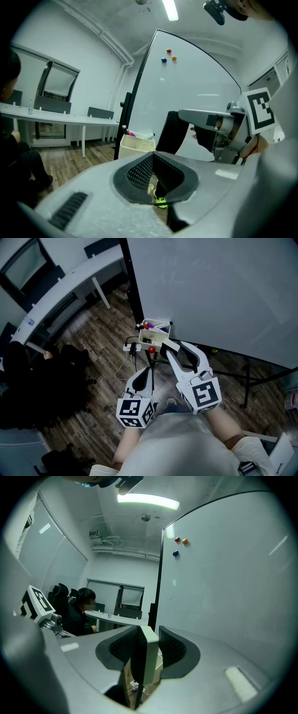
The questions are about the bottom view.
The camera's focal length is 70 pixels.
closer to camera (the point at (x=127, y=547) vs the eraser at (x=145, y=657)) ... eraser at (x=145, y=657)
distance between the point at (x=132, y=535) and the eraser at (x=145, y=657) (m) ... 2.9
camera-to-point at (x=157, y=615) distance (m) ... 0.3
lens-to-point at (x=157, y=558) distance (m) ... 2.2
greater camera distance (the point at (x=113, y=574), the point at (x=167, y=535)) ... point at (x=113, y=574)
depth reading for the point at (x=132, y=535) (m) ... 2.0
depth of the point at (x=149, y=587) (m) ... 2.3
